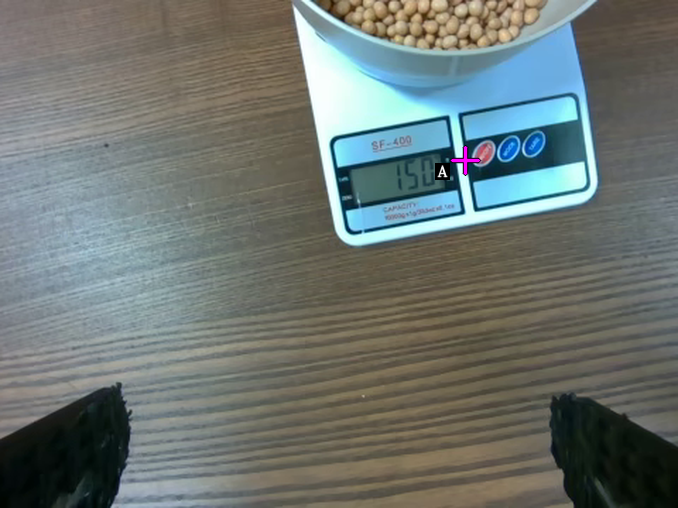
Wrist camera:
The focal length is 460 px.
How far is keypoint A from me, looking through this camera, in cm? about 25.7cm
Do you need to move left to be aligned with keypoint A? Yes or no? no
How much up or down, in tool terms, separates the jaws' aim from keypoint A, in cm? up by 0.7cm
